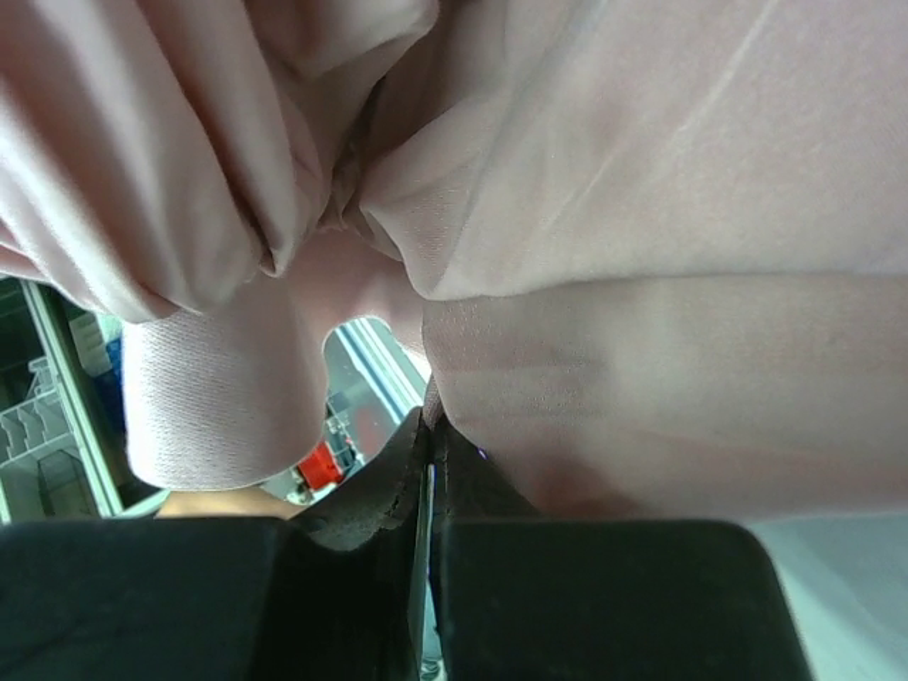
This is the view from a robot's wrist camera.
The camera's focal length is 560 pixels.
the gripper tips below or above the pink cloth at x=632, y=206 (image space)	below
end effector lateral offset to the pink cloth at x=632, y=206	right: 3.4 centimeters
